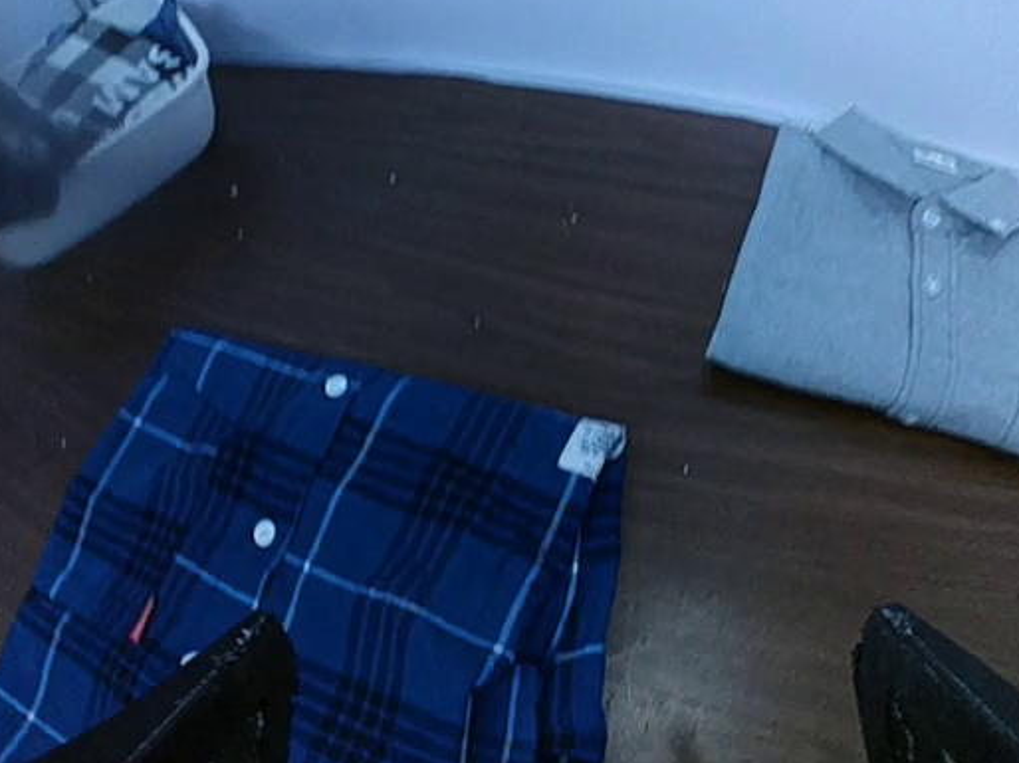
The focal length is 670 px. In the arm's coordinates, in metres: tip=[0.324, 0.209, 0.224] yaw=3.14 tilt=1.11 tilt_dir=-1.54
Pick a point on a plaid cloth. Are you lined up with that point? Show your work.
Plaid cloth: at (435, 567)
Going straight down, the gripper lands at: (613, 732)
Gap right in the image ≈ -0.075 m
Gap up in the image ≈ 0.071 m
Image right, in the arm's axes = (cos(yaw), sin(yaw)) = (cos(3.14), sin(3.14)) = (-1.000, 0.002)
Image up, in the arm's axes = (-sin(yaw), cos(yaw)) = (-0.002, -1.000)
Move = gap right × image right + gap up × image up = -0.075 × (-1.000, 0.002) + 0.071 × (-0.002, -1.000) = (0.075, -0.071) m
Target = tip + move = (0.324, 0.209) + (0.075, -0.071) = (0.399, 0.138) m
Length of the move = √(0.075² + (-0.071)²) = 0.103 m
Lined up (within 0.02 m)? 0.103 ≥ 0.02, so no
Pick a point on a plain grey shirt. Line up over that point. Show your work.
Plain grey shirt: at (906, 284)
Going straight down, the gripper lands at: (613, 732)
Gap right in the image ≈ 0.178 m
Gap up in the image ≈ 0.212 m
Image right, in the arm's axes = (cos(yaw), sin(yaw)) = (cos(3.14), sin(3.14)) = (-1.000, 0.002)
Image up, in the arm's axes = (-sin(yaw), cos(yaw)) = (-0.002, -1.000)
Move = gap right × image right + gap up × image up = 0.178 × (-1.000, 0.002) + 0.212 × (-0.002, -1.000) = (-0.178, -0.212) m
Target = tip + move = (0.324, 0.209) + (-0.178, -0.212) = (0.146, -0.003) m
Length of the move = √((-0.178)² + (-0.212)²) = 0.277 m
Lined up to begin with (within 0.02 m)? 0.277 ≥ 0.02, so no
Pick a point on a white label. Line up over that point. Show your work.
White label: at (599, 442)
Going straight down, the gripper lands at: (613, 732)
Gap right in the image ≈ -0.001 m
Gap up in the image ≈ 0.135 m
Image right, in the arm's axes = (cos(yaw), sin(yaw)) = (cos(3.14), sin(3.14)) = (-1.000, 0.002)
Image up, in the arm's axes = (-sin(yaw), cos(yaw)) = (-0.002, -1.000)
Move = gap right × image right + gap up × image up = -0.001 × (-1.000, 0.002) + 0.135 × (-0.002, -1.000) = (0.001, -0.135) m
Target = tip + move = (0.324, 0.209) + (0.001, -0.135) = (0.325, 0.074) m
Length of the move = √(0.001² + (-0.135)²) = 0.135 m
Lined up to begin with (within 0.02 m)? 0.135 ≥ 0.02, so no
